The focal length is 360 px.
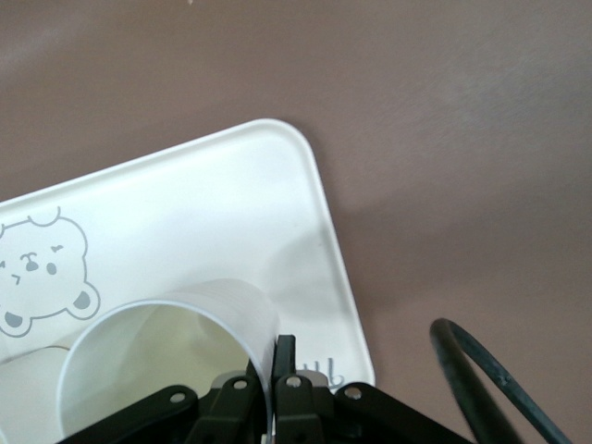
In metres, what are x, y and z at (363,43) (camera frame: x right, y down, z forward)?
(0.044, -0.121, 0.239)

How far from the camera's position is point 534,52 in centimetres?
22.9

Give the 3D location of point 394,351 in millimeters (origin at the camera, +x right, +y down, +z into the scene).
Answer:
(70, 93, 259)

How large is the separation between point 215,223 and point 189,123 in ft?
0.243

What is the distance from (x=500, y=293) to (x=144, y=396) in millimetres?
230

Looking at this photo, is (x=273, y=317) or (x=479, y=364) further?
(x=273, y=317)

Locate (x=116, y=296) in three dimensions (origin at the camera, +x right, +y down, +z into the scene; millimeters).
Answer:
(-140, 56, 274)

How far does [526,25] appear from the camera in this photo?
22.8 centimetres

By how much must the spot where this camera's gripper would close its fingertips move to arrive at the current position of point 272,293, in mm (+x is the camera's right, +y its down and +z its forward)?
(-8, -9, 97)

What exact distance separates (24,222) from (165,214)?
11.5 centimetres

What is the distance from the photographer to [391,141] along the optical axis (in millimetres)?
244

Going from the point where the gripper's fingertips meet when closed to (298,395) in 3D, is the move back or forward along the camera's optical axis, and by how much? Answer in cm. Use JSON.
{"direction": "back", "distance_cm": 5.3}

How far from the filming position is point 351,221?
0.828 ft

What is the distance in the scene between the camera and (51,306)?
0.281m

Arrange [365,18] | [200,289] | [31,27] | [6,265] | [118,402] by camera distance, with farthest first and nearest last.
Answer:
[6,265] > [31,27] > [365,18] > [200,289] > [118,402]

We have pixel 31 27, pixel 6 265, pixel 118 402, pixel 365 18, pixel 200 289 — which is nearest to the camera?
pixel 118 402

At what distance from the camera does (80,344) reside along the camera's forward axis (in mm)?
125

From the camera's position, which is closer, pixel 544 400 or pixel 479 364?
pixel 479 364

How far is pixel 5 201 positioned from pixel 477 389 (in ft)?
1.087

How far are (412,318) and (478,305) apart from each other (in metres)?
0.047

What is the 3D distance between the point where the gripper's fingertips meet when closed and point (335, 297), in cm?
10.0

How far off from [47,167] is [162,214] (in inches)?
3.84

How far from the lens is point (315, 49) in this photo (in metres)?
0.242

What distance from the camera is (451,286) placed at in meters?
0.250

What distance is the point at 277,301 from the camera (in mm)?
261

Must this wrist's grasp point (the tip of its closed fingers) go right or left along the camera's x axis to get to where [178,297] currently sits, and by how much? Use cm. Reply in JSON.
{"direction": "left", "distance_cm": 3.6}

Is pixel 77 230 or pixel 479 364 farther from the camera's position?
pixel 77 230
